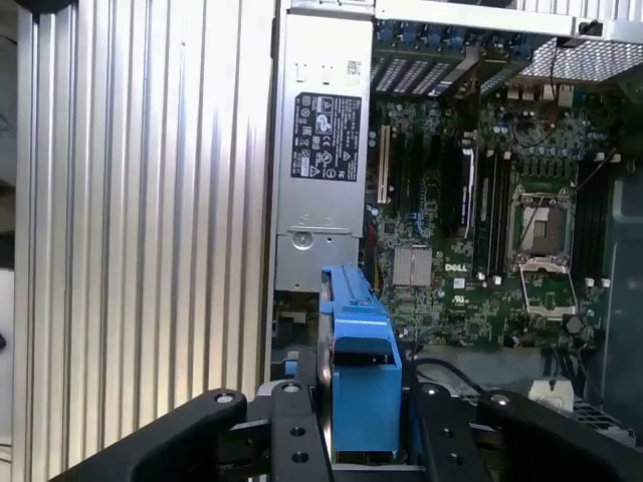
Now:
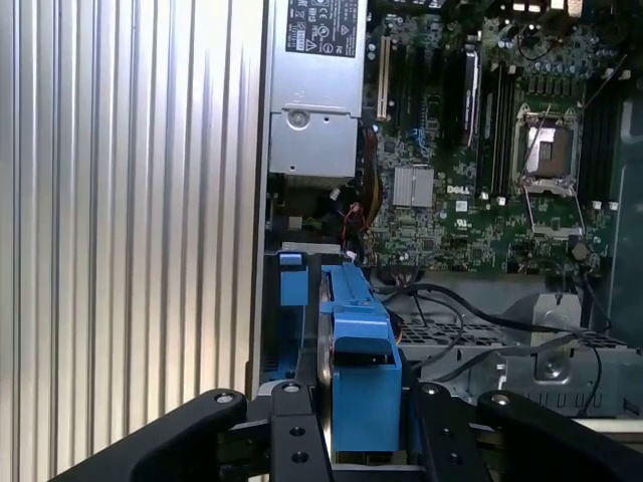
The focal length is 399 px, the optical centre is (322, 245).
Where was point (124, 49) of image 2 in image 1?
[134, 135]
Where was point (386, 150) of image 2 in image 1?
[386, 230]
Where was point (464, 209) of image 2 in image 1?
[462, 286]
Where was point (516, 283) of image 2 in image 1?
[512, 355]
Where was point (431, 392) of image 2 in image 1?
on the gripper
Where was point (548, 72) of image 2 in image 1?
[541, 154]
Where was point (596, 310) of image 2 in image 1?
[590, 380]
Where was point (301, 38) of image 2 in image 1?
[306, 165]
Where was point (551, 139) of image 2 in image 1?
[545, 217]
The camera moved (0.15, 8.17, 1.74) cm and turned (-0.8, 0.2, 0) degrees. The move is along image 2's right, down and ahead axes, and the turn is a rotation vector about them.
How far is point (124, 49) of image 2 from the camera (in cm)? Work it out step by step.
Match in image 1: (134, 135)
Lens distortion: small
With the camera's turn undone = (134, 135) rotated by (0.8, -0.2, 0) degrees = (132, 129)
Shift in y = 129 − 49 = 80 px
Pixels from centre = 129 − 245 = -116 px
Depth = (focal length × move down − pixels from centre × move ahead) ÷ shift = (399 × 8.17 − (-116) × 1.74) ÷ 80 = (3259.83 − (-201.84)) ÷ 80 = 3461.67 ÷ 80 = 43.3 cm
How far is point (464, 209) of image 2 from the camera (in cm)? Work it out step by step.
Match in image 1: (462, 286)
Lens distortion: small
With the camera's turn undone = (462, 286) rotated by (0.8, -0.2, 0) degrees = (460, 280)
Shift in y = 280 − 209 = 71 px
Pixels from centre = 280 − 245 = 35 px
Depth = (focal length × move down − pixels from centre × move ahead) ÷ shift = (399 × 8.17 − 35 × 1.74) ÷ 71 = (3259.83 − 60.9) ÷ 71 = 3198.93 ÷ 71 = 45.1 cm
